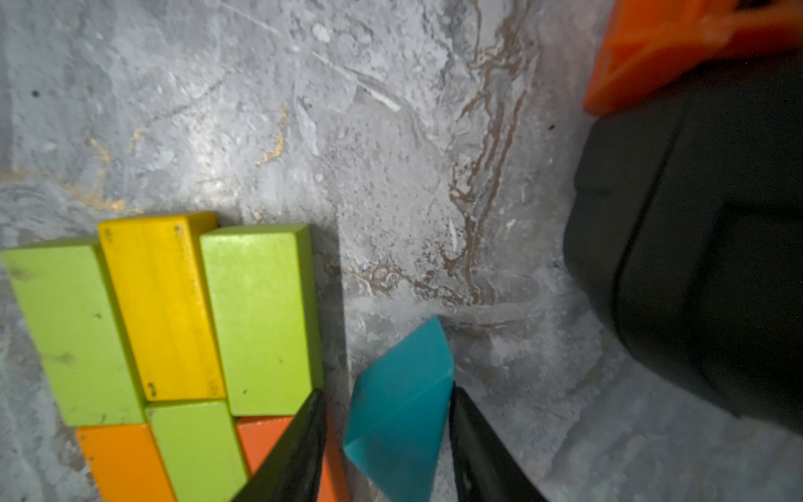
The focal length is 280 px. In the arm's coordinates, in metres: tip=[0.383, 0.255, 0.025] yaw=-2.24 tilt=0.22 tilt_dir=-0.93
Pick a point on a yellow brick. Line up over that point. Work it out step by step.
Yellow brick: pixel (152, 249)
Spot straight below the gripper: (390, 405)
Gap right in the image ≈ -0.071 m
Gap up in the image ≈ 0.050 m
Image right, in the arm's axes = (cos(yaw), sin(yaw)) = (cos(-2.24), sin(-2.24)) = (-0.620, -0.784)
Image up, in the arm's axes = (-sin(yaw), cos(yaw)) = (0.784, -0.620)
Move = gap right × image right + gap up × image up = -0.071 × (-0.620, -0.784) + 0.050 × (0.784, -0.620) = (0.083, 0.025) m
Target = tip + move = (0.383, 0.255) + (0.083, 0.025) = (0.466, 0.280) m
Distance to move = √(0.083² + 0.025²) = 0.087 m
Lined up to begin with (within 0.02 m)? 0.087 ≥ 0.02, so no
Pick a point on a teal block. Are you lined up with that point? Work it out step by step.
Teal block: pixel (402, 389)
Spot straight below the gripper: (390, 405)
Gap right in the image ≈ 0.003 m
Gap up in the image ≈ 0.010 m
Image right, in the arm's axes = (cos(yaw), sin(yaw)) = (cos(-2.24), sin(-2.24)) = (-0.620, -0.784)
Image up, in the arm's axes = (-sin(yaw), cos(yaw)) = (0.784, -0.620)
Move = gap right × image right + gap up × image up = 0.003 × (-0.620, -0.784) + 0.010 × (0.784, -0.620) = (0.006, -0.009) m
Target = tip + move = (0.383, 0.255) + (0.006, -0.009) = (0.389, 0.246) m
Distance to move = √(0.006² + (-0.009)²) = 0.011 m
Lined up (within 0.02 m)? 0.011 < 0.02, so yes
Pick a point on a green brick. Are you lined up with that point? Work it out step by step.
Green brick: pixel (257, 258)
Spot straight below the gripper: (390, 405)
Gap right in the image ≈ -0.039 m
Gap up in the image ≈ 0.048 m
Image right, in the arm's axes = (cos(yaw), sin(yaw)) = (cos(-2.24), sin(-2.24)) = (-0.620, -0.784)
Image up, in the arm's axes = (-sin(yaw), cos(yaw)) = (0.784, -0.620)
Move = gap right × image right + gap up × image up = -0.039 × (-0.620, -0.784) + 0.048 × (0.784, -0.620) = (0.062, 0.001) m
Target = tip + move = (0.383, 0.255) + (0.062, 0.001) = (0.445, 0.256) m
Distance to move = √(0.062² + 0.001²) = 0.062 m
Lined up (within 0.02 m)? 0.062 ≥ 0.02, so no
